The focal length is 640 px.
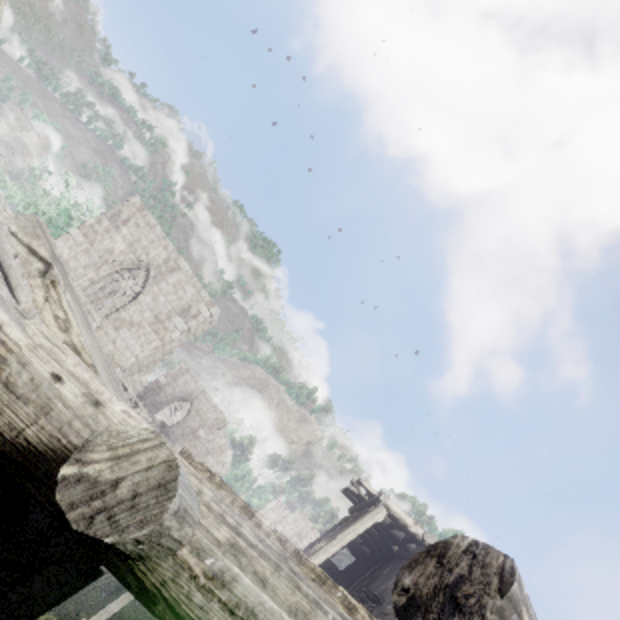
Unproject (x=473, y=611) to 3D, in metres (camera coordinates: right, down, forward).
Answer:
(0.54, 1.00, 1.96)

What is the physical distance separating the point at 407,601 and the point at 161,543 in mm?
954

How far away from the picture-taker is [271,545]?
2054 millimetres

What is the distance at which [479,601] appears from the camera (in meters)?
1.99

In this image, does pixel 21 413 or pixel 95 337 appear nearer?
pixel 21 413

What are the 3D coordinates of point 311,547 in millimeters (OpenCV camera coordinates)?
(54, 9048, 23073)

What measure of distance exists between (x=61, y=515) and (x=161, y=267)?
2695cm

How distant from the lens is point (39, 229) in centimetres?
343

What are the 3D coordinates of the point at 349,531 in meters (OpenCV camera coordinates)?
(1.24, 7.01, 19.21)

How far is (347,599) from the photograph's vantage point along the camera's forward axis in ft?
6.74

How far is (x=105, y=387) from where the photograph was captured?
2.22 meters

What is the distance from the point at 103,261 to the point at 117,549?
2749cm

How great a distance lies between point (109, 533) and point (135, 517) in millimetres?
72

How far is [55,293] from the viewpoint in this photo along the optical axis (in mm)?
3225

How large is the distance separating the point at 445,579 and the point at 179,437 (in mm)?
49205

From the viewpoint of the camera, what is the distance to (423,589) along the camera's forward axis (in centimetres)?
214

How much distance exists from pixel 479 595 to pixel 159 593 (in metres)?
1.06

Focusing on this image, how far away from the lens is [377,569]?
74.8 ft

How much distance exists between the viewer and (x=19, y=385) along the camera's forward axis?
2.03 metres
